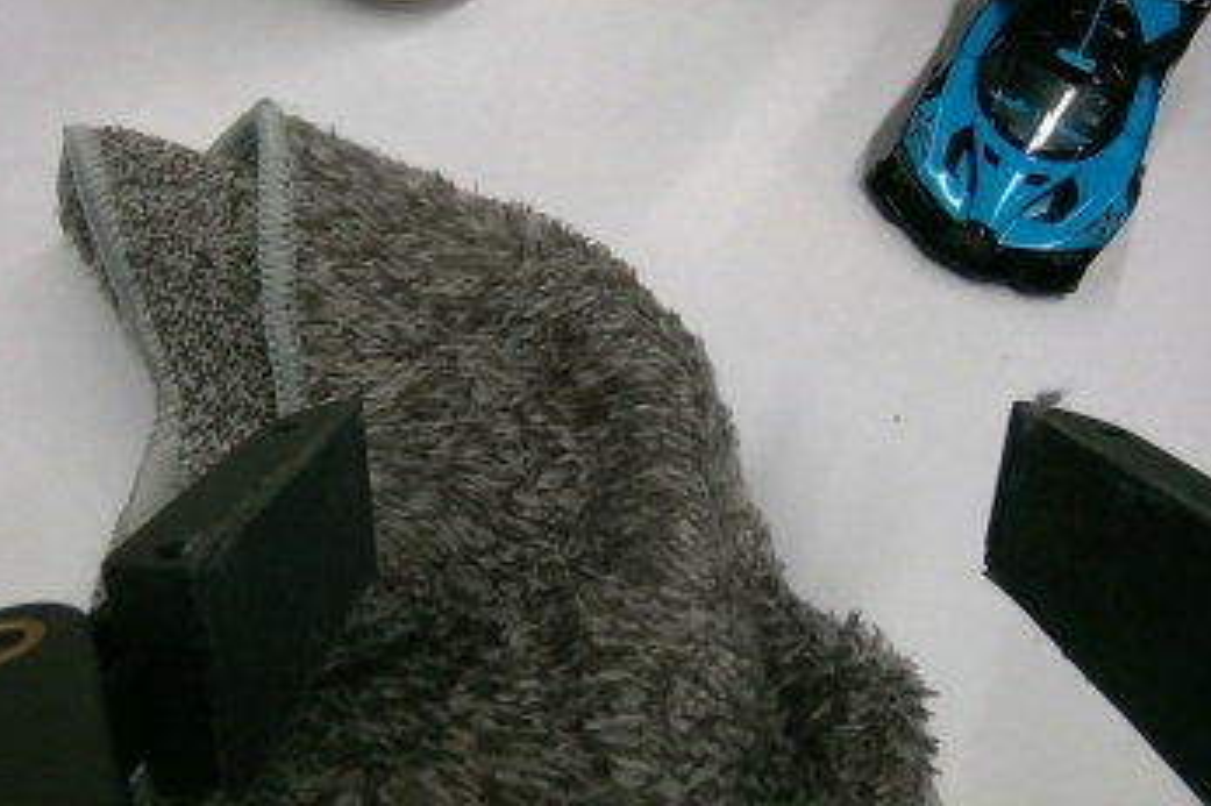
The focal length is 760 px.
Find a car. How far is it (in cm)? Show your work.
Position in the image: (1006, 179)
Endpoints: (959, 46), (1142, 162)
Apparent span = √((1142 − 959)² + (162 − 46)²) = 217 px
Actual span ≈ 6.3 cm
Distance = focal length × actual span / apparent span = 760 × 6.3 / 217 = 22.1 cm
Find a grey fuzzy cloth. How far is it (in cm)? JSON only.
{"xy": [584, 657], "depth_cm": 11.1}
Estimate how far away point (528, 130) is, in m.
0.220
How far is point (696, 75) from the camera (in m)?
0.244
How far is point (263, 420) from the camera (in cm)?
13.4
